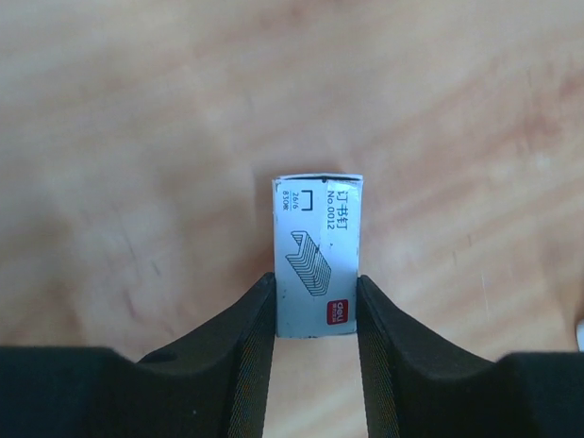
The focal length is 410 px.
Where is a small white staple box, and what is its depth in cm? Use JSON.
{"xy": [317, 198], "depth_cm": 13.1}
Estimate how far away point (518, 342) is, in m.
0.19
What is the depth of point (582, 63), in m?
0.17
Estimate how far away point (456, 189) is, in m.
0.17
